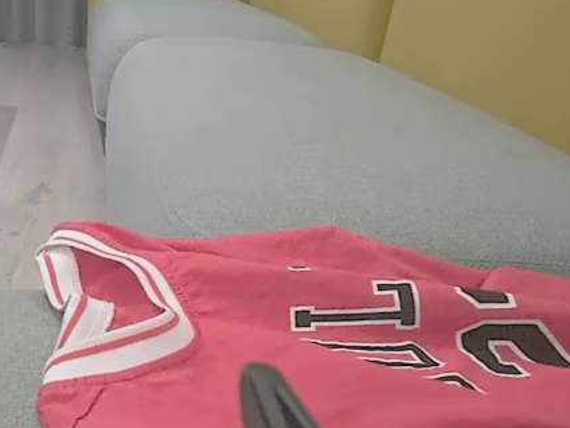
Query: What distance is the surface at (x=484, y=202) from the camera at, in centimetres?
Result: 67.1
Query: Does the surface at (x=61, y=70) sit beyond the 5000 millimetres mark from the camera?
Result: No
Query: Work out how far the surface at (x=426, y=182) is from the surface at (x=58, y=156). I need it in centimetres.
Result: 128.6
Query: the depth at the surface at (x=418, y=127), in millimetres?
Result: 849
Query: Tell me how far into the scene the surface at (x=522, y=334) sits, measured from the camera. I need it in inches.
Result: 13.7
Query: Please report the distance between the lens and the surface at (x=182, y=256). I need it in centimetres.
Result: 35.8
